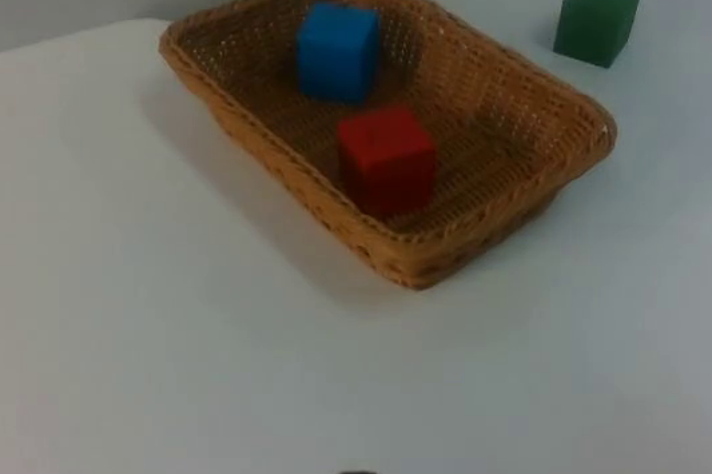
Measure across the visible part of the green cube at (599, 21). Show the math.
True size ≈ 5.9 cm
Edges: (561, 10), (630, 30)
Size in pixels = sqrt((630 - 561)^2 + (30 - 10)^2) = 72 px
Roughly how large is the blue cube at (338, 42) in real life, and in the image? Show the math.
True size ≈ 7.0 cm
Edges: (329, 102), (345, 5)
Size in pixels = sqrt((345 - 329)^2 + (102 - 5)^2) = 98 px
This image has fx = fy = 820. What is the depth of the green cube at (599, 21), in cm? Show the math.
Depth = focal length * true size / size in pixels = 820 * 5.9 / 72 = 67.2 cm
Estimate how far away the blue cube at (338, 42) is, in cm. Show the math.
Depth = focal length * true size / size in pixels = 820 * 7.0 / 98 = 58.6 cm
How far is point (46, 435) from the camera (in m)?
0.448
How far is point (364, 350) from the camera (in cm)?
48.9
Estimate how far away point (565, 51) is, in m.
0.685
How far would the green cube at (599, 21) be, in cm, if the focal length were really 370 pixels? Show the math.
Depth = focal length * true size / size in pixels = 370 * 5.9 / 72 = 30.3 cm
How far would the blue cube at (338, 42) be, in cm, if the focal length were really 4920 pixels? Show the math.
Depth = focal length * true size / size in pixels = 4920 * 7.0 / 98 = 351.4 cm
